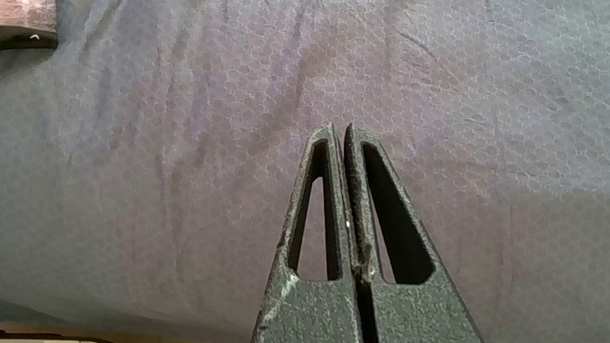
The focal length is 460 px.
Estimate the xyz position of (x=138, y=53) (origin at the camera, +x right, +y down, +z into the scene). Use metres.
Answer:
(-0.104, -0.073, 0.279)

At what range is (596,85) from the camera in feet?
0.82

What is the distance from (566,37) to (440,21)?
7.3 cm

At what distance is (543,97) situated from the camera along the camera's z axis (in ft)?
0.82

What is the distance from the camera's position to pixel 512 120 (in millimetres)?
249

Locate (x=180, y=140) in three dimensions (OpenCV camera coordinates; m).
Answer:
(-0.072, -0.019, 0.264)

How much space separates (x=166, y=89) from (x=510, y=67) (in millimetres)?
203

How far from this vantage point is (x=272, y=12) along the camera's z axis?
281 mm

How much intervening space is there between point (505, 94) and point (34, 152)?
27.6cm

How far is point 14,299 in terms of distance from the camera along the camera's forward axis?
0.28m

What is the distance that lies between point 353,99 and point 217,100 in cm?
8.0

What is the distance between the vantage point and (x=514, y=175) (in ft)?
0.80

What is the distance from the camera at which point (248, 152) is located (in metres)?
0.26

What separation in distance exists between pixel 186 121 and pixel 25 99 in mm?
103

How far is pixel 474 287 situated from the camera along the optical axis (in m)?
0.25

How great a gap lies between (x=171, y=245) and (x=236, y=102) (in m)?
0.09

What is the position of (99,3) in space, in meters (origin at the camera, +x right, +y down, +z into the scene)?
(-0.135, -0.110, 0.292)

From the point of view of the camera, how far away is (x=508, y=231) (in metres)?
0.24
